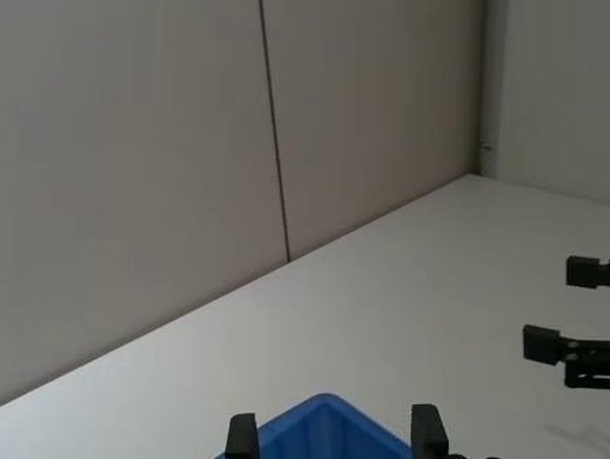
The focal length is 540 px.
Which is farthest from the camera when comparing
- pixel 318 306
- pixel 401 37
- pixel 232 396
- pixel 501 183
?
pixel 501 183

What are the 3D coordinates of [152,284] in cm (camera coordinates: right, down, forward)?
(-16.4, 6.0, 57.5)

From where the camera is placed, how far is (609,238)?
69.9 cm

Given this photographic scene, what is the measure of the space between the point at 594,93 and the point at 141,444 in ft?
2.416

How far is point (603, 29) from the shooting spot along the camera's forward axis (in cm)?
73.1

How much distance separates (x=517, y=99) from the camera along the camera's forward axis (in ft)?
2.800

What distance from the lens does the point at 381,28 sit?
0.718 m

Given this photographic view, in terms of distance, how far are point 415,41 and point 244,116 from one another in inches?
12.25

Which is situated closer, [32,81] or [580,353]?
[580,353]

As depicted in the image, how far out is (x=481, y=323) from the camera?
0.557 m

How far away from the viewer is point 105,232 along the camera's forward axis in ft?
1.716

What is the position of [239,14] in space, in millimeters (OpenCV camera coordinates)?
(-68, -224, 568)

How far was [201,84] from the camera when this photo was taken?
557 millimetres

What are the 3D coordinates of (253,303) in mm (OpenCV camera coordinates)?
(-59, 86, 616)

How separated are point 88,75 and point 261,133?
0.208m

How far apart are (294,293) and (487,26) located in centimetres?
54.3

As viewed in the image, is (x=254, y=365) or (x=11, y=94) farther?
(x=254, y=365)

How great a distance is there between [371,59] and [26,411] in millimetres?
572

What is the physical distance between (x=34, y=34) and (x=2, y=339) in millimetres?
265

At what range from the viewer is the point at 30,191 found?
1.528ft

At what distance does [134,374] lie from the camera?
0.512m

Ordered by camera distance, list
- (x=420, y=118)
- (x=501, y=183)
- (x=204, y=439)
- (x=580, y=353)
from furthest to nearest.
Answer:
(x=501, y=183) > (x=420, y=118) > (x=204, y=439) > (x=580, y=353)

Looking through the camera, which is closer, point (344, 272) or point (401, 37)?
point (344, 272)
